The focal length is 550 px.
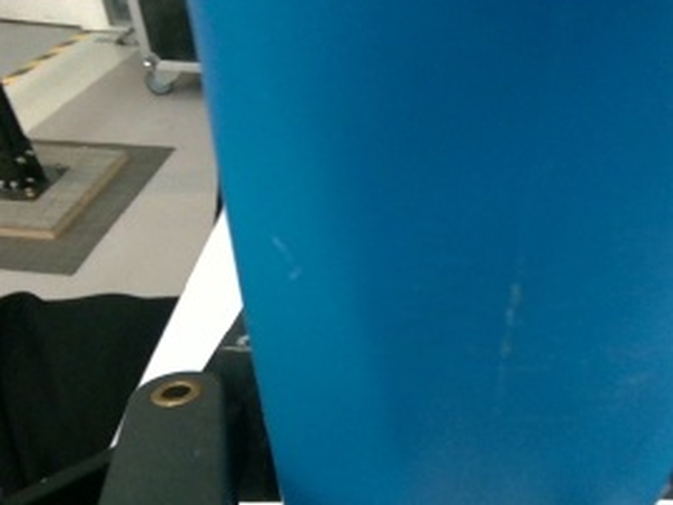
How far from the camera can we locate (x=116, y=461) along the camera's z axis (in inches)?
2.51

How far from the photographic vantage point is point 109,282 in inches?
51.09

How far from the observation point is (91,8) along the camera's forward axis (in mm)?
2597

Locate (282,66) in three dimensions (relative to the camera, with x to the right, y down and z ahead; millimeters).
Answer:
(-4, -13, 40)

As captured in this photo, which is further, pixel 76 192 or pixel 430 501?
pixel 76 192

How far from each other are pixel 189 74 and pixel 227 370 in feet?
7.396

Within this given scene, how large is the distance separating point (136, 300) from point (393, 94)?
41.5 centimetres

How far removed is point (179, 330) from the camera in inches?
9.83

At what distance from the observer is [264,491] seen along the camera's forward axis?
81 millimetres

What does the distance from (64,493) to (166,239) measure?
1.395 meters

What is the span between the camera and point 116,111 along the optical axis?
2.008 metres

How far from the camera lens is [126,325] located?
39.3cm

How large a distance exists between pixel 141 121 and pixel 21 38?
1089 millimetres

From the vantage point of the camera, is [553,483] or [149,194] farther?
[149,194]

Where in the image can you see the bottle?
(488, 239)

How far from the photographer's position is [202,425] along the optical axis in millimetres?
69

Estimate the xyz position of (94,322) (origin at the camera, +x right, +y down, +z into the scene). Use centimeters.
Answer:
(-16.5, 4.9, 39.2)

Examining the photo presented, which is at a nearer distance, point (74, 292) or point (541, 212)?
point (541, 212)
